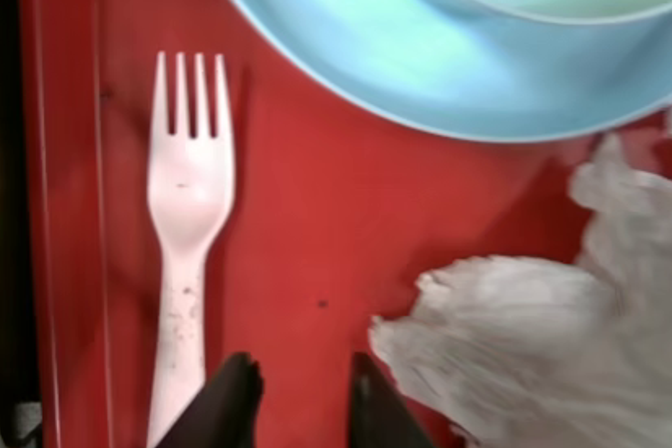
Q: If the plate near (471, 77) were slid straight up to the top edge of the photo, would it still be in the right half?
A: yes
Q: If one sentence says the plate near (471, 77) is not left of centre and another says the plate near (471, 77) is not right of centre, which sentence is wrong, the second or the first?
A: the second
